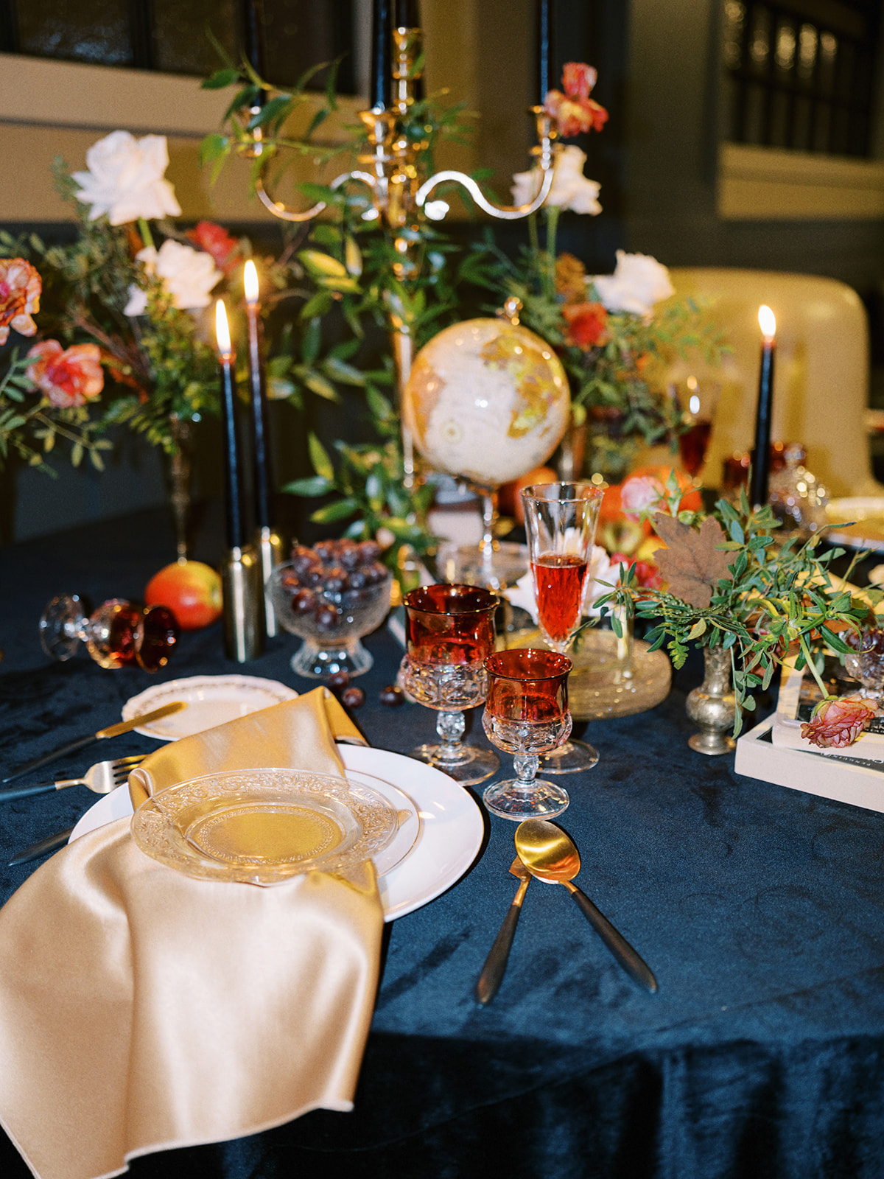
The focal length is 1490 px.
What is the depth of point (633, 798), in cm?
109.8
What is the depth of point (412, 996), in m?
0.901
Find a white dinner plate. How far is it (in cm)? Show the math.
Pixel: (428, 848)
Edges: (99, 799), (481, 834)
Apparent size = sqrt((481 - 99)^2 + (834 - 799)^2) = 384 px
Actual size: about 26.5 cm
Depth = focal length * actual size / apparent size = 1490 * 26.5 / 384 = 102.8 cm
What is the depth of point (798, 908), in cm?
96.8
